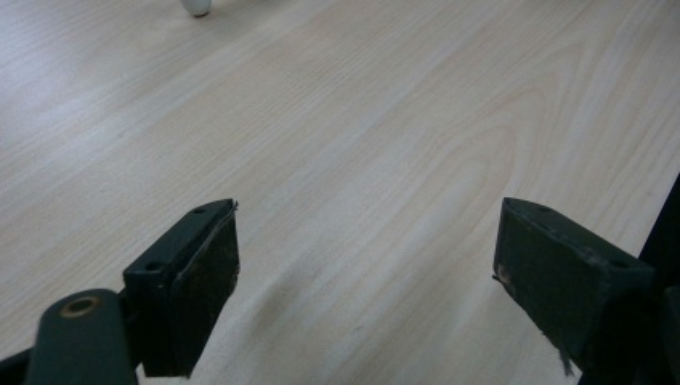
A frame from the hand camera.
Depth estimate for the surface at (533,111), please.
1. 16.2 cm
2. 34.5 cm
1.
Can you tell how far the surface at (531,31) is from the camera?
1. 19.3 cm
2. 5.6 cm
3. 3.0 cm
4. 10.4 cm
1.
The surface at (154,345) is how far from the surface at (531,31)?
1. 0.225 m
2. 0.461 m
1.
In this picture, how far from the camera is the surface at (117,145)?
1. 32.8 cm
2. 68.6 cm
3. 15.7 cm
3.
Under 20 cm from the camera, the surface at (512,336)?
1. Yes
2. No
1.
